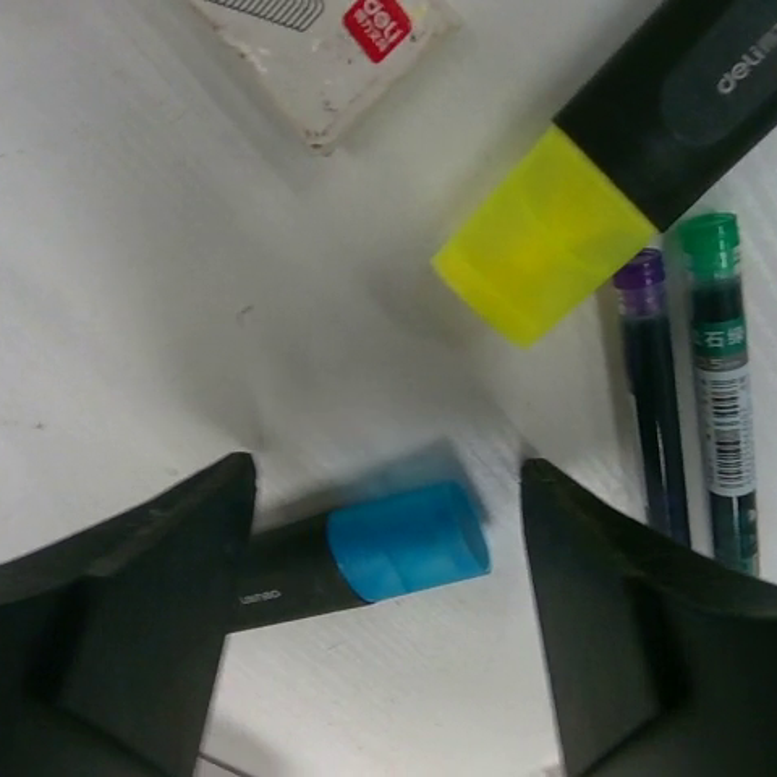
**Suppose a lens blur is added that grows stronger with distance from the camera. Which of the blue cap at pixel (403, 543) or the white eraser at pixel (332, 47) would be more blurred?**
the blue cap

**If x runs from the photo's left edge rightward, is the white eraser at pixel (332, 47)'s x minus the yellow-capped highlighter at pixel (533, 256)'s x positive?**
no

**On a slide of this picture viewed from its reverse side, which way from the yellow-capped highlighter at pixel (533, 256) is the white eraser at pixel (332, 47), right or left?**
right

